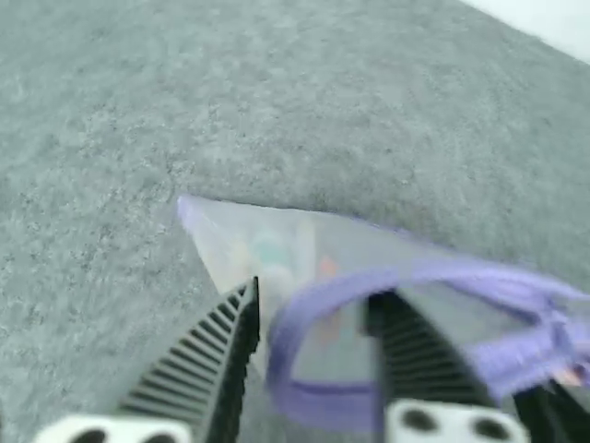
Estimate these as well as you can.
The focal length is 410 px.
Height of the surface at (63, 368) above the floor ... 0.0 cm
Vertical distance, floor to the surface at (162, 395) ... 21.4 cm
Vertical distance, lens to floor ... 30.4 cm
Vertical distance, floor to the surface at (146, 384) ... 21.2 cm
